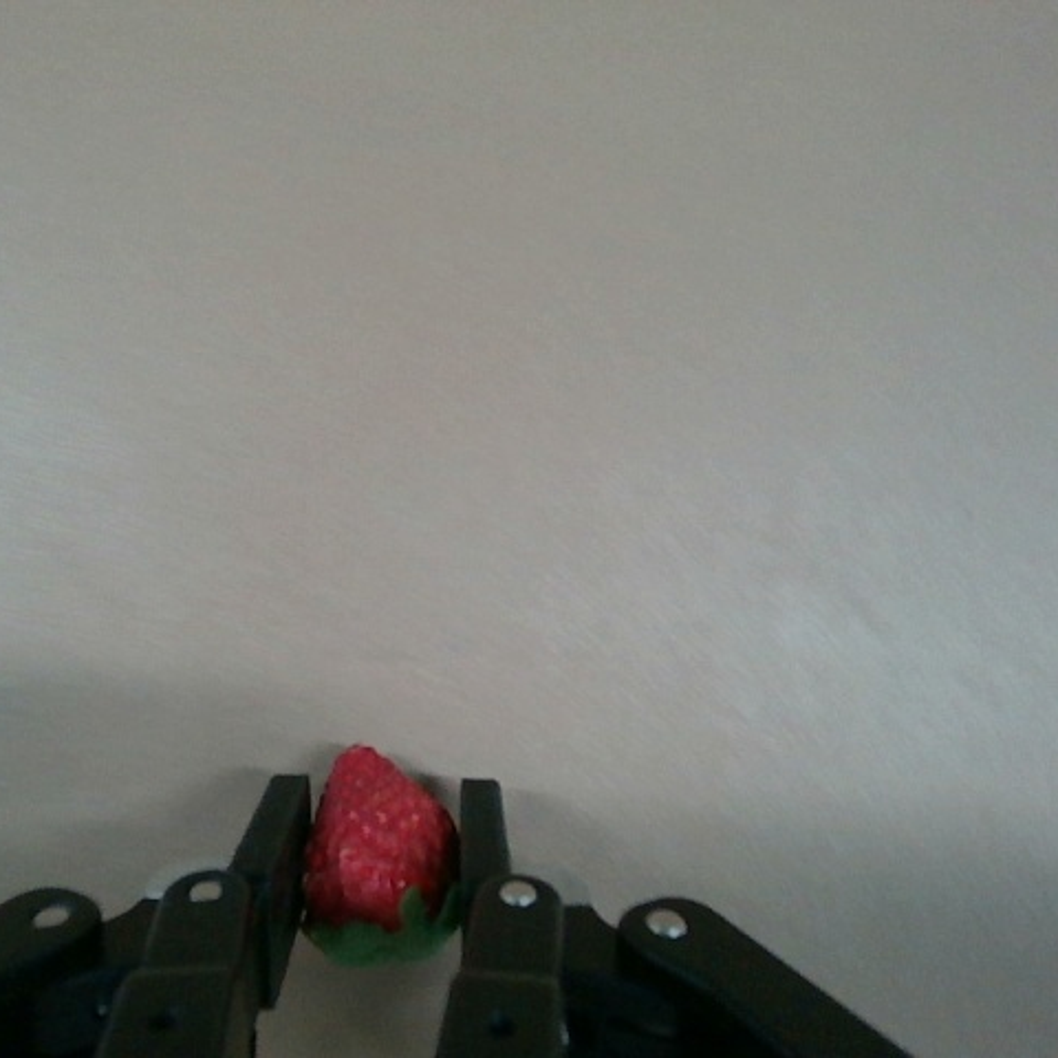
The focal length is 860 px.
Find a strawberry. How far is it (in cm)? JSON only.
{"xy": [382, 847], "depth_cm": 14.2}
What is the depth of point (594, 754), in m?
0.173
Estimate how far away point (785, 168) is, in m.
0.195
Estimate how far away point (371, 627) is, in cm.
17.5
